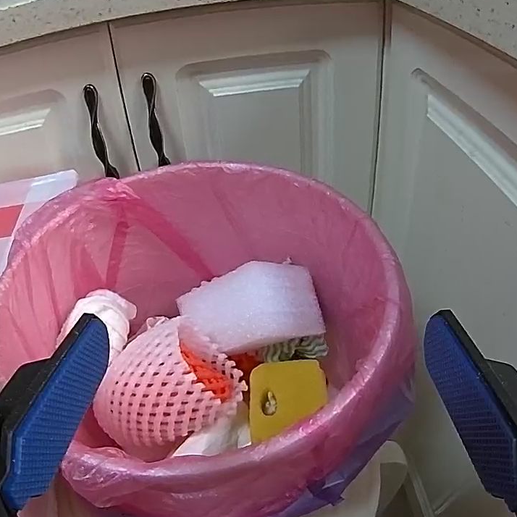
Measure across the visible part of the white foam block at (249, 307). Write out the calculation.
Physical span ≈ 5.6 cm
Edges: (240, 265), (258, 349)
Apparent span = √((258 - 240)² + (349 - 265)²) = 86 px
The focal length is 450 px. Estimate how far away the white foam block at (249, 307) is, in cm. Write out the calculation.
Distance = focal length × physical span / apparent span = 450 × 5.6 / 86 = 29.3 cm
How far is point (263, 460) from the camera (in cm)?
15.0
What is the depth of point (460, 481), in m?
0.39
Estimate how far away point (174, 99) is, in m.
0.47
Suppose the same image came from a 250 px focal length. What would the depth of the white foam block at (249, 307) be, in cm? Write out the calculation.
Distance = focal length × physical span / apparent span = 250 × 5.6 / 86 = 16.3 cm
